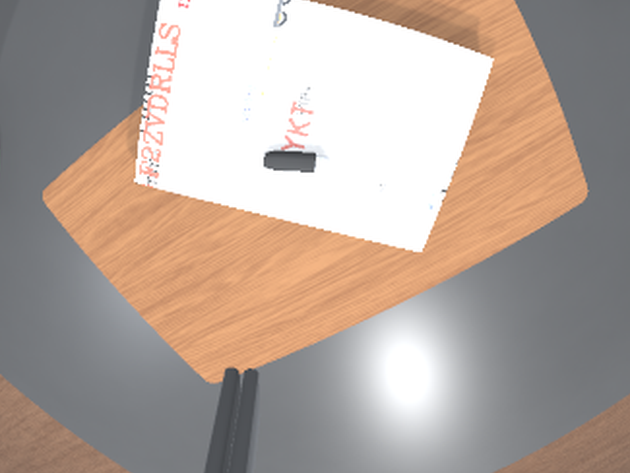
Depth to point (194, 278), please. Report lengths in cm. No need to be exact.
30 centimetres
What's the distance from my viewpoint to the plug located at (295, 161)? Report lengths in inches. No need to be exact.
9 inches
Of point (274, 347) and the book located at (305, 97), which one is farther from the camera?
point (274, 347)
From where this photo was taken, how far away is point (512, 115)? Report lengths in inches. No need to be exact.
10 inches
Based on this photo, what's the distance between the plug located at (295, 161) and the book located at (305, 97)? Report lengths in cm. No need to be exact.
4 centimetres
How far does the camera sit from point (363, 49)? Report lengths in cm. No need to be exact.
22 centimetres
